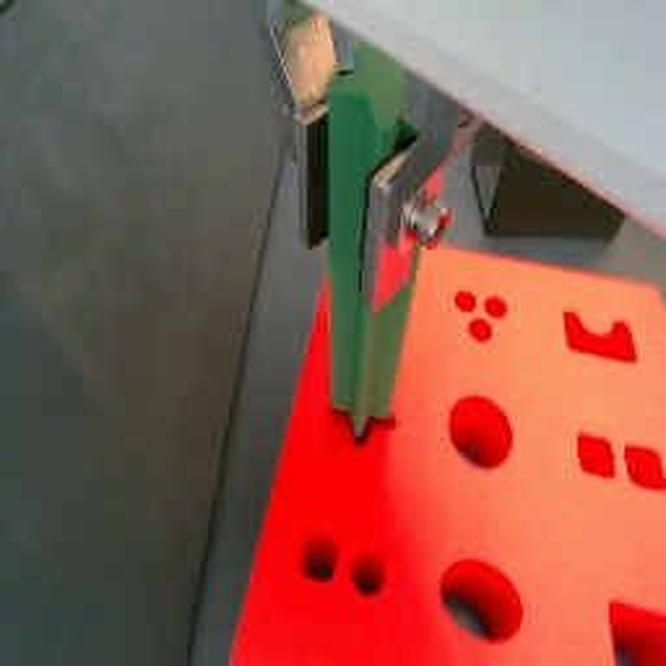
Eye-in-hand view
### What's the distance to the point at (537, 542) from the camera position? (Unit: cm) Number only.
20.3

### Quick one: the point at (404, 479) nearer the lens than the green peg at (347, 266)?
No.

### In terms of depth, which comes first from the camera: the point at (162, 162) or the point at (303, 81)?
point at (303, 81)

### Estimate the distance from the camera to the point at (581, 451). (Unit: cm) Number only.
23.5

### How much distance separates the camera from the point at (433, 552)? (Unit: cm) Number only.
20.2

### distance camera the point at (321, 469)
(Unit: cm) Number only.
22.5

